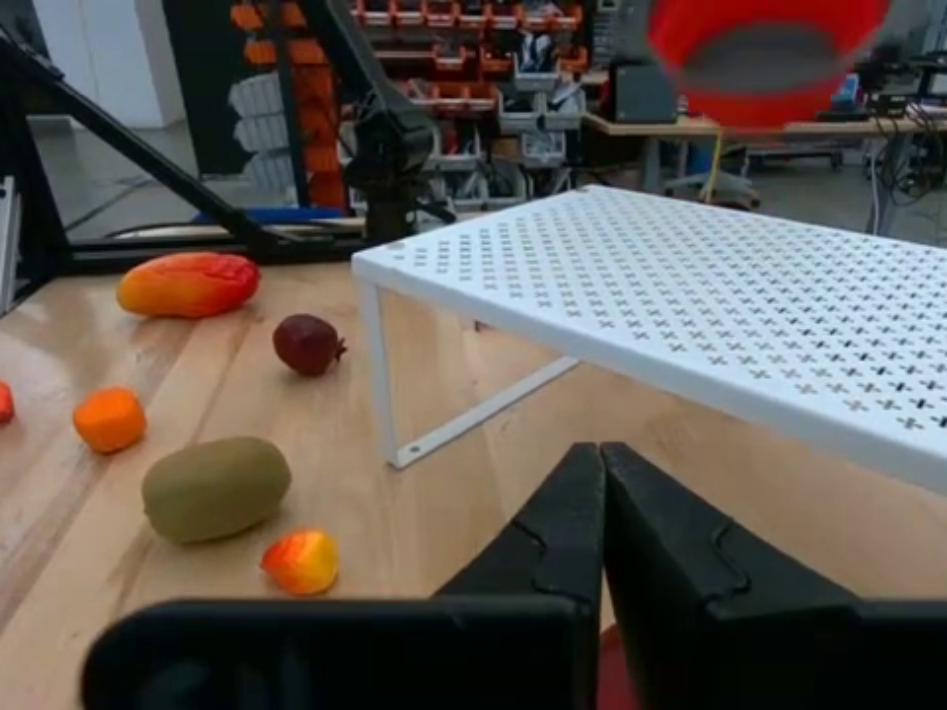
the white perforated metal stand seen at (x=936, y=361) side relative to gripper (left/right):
right
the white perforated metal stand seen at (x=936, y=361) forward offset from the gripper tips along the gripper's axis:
11.5 cm
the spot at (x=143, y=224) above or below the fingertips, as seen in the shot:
above
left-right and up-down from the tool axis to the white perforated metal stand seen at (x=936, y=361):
right by 13.2 cm and down by 2.4 cm
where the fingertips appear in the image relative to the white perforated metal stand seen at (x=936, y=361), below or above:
below
